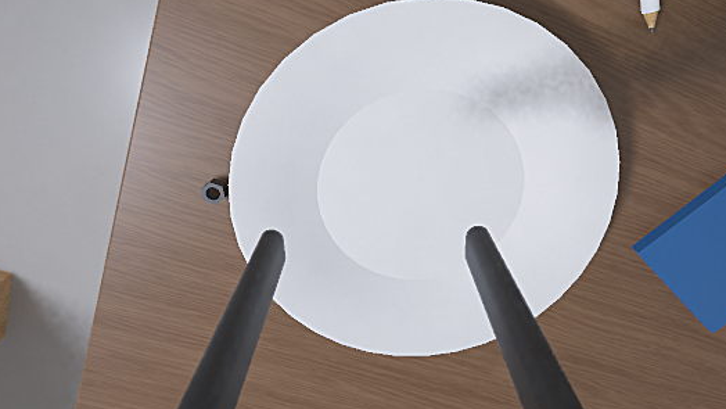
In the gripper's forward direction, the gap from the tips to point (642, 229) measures 11.0 cm.
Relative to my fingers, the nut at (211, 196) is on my left.
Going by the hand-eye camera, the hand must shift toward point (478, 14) up.
